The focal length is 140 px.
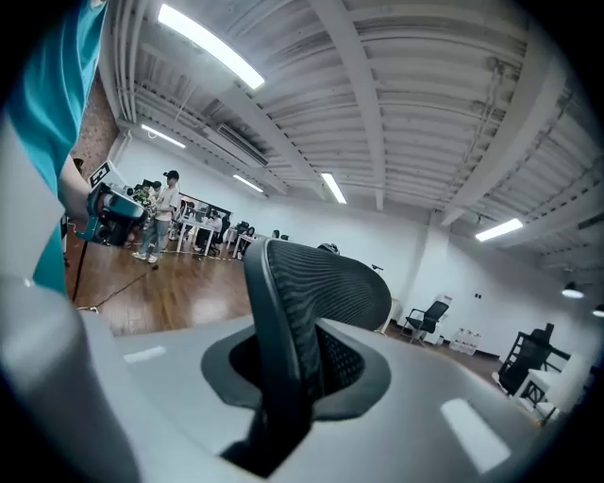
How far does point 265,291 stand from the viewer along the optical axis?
8.1 centimetres

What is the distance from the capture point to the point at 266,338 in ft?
0.230

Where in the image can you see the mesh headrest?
(321, 282)

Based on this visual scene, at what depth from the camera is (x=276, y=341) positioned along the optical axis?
0.069 meters
